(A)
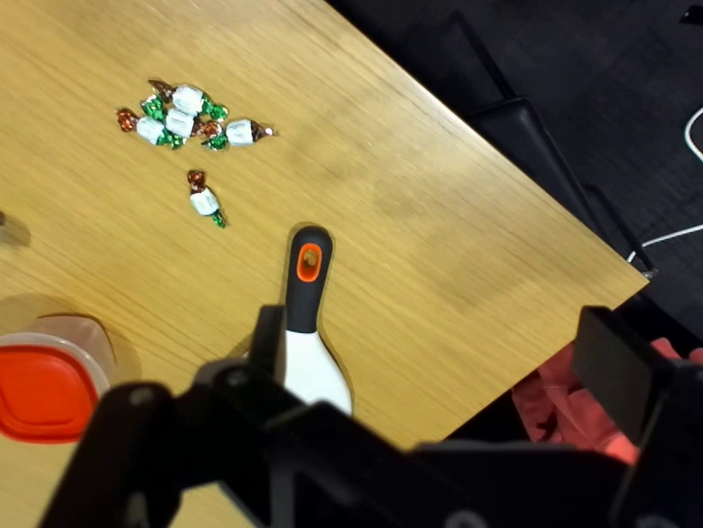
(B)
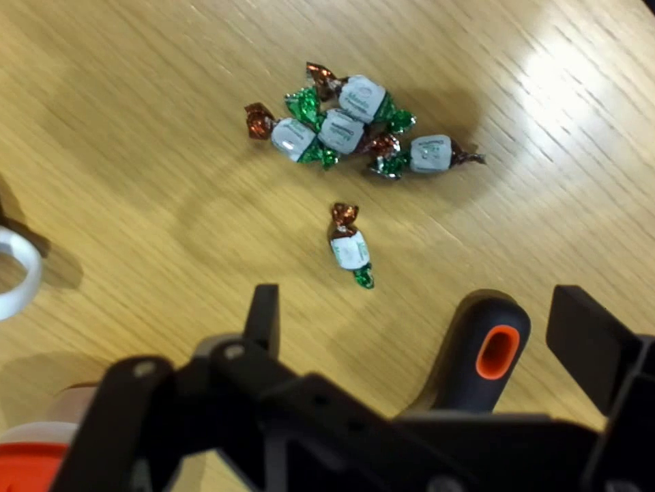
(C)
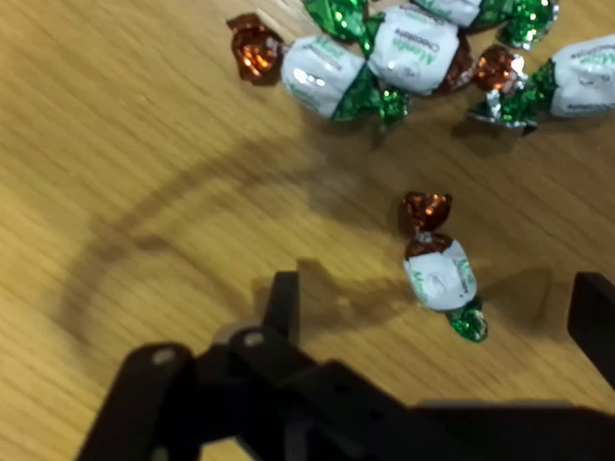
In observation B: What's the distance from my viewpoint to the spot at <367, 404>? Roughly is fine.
about 36 cm
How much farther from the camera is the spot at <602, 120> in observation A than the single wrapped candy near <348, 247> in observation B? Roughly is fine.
93 cm
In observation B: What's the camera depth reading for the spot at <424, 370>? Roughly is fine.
about 34 cm
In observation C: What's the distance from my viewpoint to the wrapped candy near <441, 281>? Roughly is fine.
about 16 cm
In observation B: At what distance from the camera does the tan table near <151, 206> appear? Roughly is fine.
about 31 cm
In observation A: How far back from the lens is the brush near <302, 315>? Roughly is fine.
about 52 cm
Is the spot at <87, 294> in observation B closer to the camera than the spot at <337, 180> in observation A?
yes
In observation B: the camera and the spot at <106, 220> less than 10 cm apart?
no
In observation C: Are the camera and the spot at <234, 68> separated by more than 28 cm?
no
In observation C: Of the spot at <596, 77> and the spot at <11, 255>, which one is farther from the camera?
the spot at <11, 255>
